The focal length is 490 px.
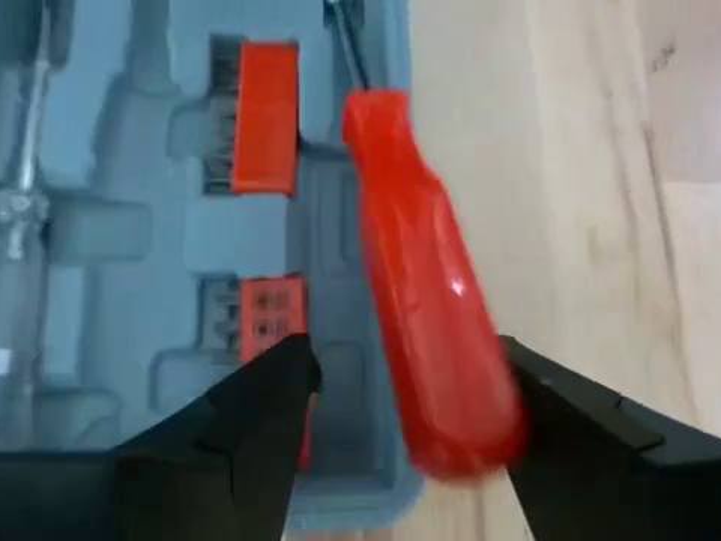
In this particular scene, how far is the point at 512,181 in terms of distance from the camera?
0.573 ft

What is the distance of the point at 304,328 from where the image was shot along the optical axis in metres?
0.13

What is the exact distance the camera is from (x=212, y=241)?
0.14 metres

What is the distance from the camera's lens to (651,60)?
0.19 metres

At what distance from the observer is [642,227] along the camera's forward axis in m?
0.18

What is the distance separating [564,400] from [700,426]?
0.427 feet

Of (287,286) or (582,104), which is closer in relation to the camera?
(287,286)

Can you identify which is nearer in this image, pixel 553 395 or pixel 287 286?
pixel 553 395

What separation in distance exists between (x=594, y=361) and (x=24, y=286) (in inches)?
7.03

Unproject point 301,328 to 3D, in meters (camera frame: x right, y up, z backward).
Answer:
(-0.016, -0.016, -0.132)

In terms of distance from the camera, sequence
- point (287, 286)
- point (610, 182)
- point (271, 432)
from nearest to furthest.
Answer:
point (271, 432)
point (287, 286)
point (610, 182)

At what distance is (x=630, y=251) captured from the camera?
17.4 centimetres

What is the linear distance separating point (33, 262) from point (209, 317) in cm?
5.2

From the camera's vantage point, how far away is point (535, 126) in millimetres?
180

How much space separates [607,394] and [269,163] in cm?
10.5

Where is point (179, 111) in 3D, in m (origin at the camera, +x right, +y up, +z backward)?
(-0.056, 0.049, -0.150)

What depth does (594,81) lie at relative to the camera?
0.609 ft
